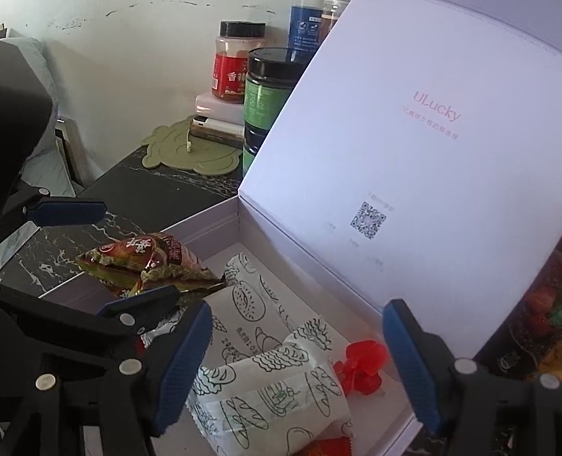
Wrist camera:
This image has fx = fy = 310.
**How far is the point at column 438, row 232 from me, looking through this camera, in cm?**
17.4

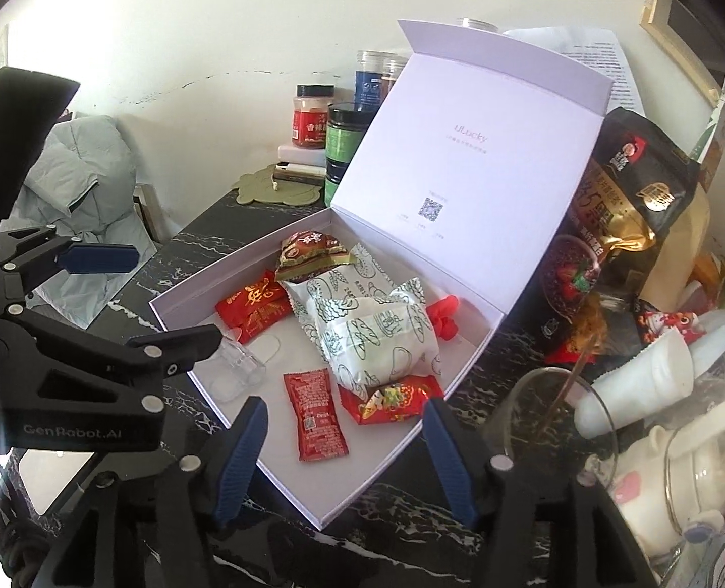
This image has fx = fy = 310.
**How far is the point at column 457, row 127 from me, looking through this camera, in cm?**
26.7

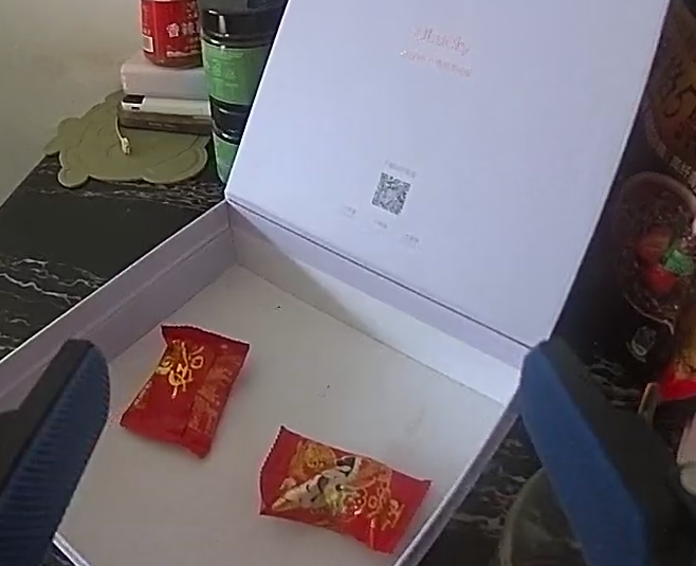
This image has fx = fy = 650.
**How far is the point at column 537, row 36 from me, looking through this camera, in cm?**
31.1

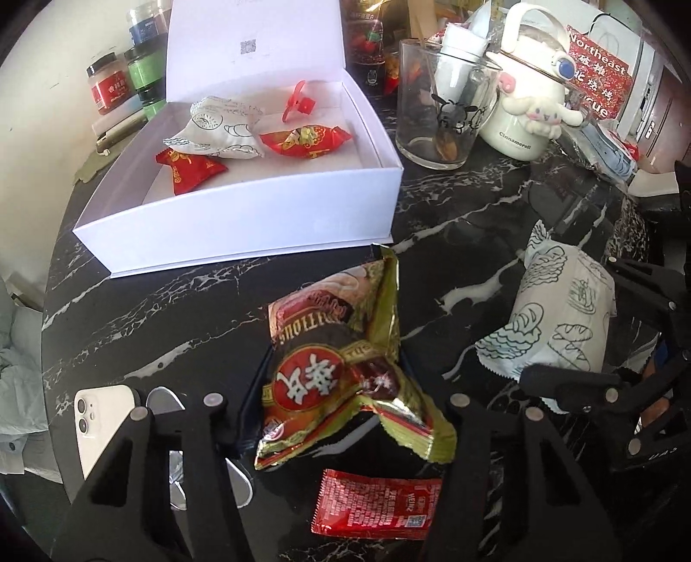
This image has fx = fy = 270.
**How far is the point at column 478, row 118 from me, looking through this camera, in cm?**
16.5

